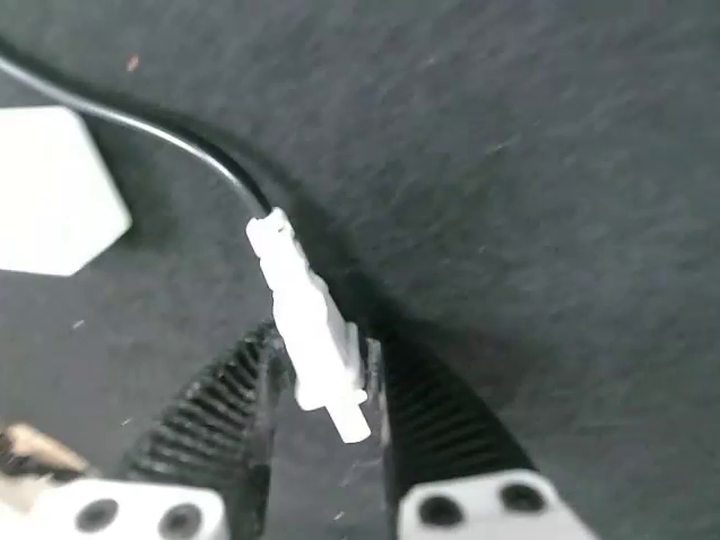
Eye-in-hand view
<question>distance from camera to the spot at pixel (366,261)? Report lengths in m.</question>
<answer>Close to 0.109 metres.</answer>
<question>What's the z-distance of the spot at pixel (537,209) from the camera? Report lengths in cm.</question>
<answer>Looks like 9.3 centimetres.</answer>
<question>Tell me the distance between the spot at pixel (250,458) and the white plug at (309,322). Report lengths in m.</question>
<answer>Looks like 0.028 metres.</answer>
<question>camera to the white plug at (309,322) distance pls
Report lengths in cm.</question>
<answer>10.4 centimetres.</answer>
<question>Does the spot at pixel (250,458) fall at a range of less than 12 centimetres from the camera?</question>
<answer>yes</answer>
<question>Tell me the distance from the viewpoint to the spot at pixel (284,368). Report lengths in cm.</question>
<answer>I'd say 11.6 centimetres.</answer>
